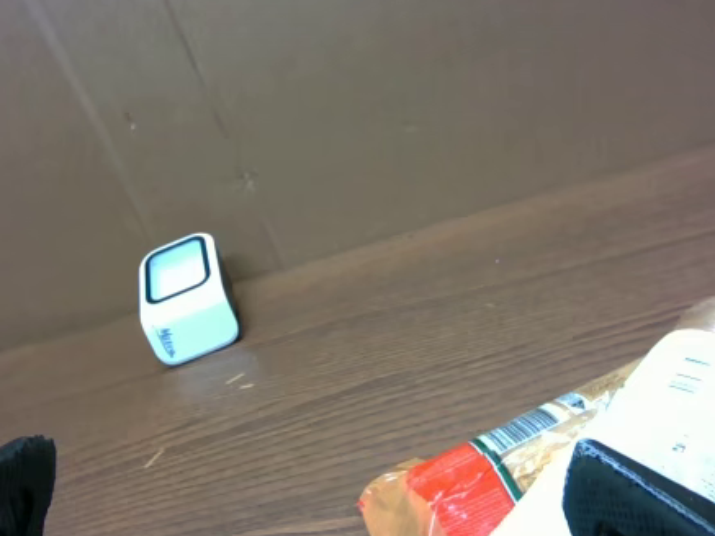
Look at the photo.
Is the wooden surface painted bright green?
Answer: No, it's brown.
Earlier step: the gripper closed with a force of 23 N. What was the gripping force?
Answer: 23 N
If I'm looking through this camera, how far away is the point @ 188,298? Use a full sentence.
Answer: The estimated depth of the point @ 188,298 from the camera is 515 mm.
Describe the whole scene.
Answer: A brown wood-grain surface meets a plain, scuffed brownish panel behind it. A small white device with a square face stands near the panel on the left, while a clear and red plastic package with a barcode lies at the lower right beside a white item with printing. Dark gripper tips show at the bottom corners.
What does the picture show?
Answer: A small white device with a square, dark-rimmed face sits on a brown wood-grain surface, with a red and clear plastic package and a white item at the lower right.
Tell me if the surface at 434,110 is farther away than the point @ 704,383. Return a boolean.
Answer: true
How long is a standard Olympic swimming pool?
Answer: An Olympic swimming pool is 50 metres long.
